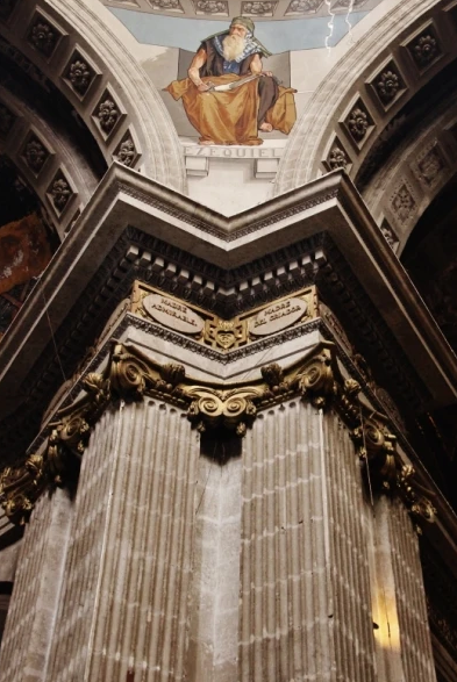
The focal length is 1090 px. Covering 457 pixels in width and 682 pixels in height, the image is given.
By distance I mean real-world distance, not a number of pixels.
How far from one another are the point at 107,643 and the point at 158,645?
1.19 ft

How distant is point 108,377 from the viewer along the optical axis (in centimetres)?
830

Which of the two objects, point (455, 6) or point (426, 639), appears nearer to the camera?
point (426, 639)

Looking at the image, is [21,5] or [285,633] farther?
[21,5]

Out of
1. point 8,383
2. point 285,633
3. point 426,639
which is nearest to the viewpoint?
point 285,633

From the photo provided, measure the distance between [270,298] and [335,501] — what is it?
216cm

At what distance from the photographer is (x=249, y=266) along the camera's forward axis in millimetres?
9347

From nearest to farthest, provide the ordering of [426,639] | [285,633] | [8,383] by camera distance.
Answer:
[285,633], [426,639], [8,383]

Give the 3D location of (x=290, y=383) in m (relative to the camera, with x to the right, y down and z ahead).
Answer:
(0.47, 0.33, 8.38)

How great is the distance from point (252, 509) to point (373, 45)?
599cm

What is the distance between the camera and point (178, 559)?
296 inches

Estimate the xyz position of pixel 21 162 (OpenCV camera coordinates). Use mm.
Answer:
(-2385, -2063, 12596)

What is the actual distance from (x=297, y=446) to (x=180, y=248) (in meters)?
2.17

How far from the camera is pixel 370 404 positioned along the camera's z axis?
9.24 m

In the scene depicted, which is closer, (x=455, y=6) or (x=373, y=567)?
(x=373, y=567)

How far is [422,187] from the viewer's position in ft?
40.0

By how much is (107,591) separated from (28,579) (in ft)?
5.23

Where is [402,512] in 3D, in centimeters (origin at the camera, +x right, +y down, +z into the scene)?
(145, 143, 914)

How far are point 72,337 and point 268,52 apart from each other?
4.32 metres

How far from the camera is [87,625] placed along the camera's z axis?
22.9ft

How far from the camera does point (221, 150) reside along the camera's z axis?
1098 centimetres

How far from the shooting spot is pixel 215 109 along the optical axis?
1145 cm

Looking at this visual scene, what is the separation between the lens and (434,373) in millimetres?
10166
